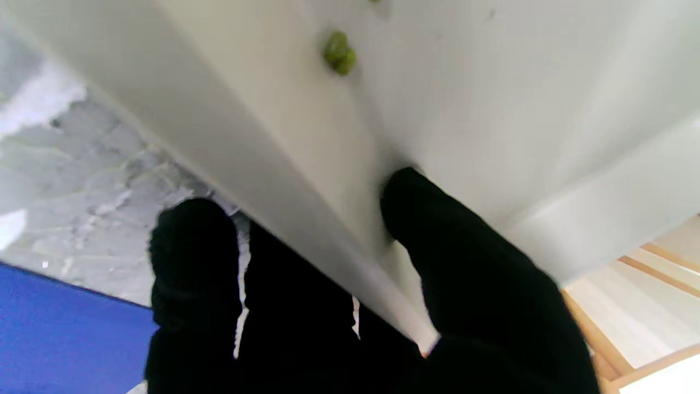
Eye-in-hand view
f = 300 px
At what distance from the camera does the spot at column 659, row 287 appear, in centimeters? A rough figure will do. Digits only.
32

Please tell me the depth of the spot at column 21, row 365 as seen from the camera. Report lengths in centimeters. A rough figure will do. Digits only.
10

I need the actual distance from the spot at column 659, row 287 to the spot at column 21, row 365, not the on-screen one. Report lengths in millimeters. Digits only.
508

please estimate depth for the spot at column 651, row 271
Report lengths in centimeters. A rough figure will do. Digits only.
33

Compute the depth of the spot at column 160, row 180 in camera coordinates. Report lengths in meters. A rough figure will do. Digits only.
0.08

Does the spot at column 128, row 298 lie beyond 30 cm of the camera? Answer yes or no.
No.

